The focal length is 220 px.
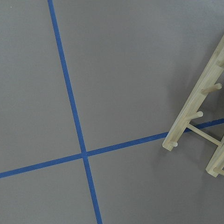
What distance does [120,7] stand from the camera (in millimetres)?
466

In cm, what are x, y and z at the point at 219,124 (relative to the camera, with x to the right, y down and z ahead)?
(22.2, 2.5, 43.6)

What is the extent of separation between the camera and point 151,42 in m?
0.46

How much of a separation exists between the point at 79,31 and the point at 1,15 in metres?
0.17

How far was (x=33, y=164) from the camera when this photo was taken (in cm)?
44.7

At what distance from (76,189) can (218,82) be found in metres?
0.36

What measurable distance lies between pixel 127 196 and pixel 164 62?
286 mm

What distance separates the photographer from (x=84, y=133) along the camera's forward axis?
0.45 meters

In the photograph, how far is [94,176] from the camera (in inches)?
17.33

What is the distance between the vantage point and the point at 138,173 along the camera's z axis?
0.44m

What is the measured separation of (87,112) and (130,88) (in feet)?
0.33

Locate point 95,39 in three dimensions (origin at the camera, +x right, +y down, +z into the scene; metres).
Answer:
(-0.034, -0.153, 0.463)

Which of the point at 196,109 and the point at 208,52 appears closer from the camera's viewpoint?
the point at 196,109

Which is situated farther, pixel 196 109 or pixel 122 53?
pixel 122 53

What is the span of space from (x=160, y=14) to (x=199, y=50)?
0.11 metres

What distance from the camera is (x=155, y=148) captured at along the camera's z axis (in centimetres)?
43.9

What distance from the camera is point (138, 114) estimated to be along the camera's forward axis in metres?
0.45

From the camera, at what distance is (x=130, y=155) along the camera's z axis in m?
0.44

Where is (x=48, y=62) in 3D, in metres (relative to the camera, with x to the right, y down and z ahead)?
(-0.135, -0.105, 0.463)

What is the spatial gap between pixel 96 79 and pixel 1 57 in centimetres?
20.5
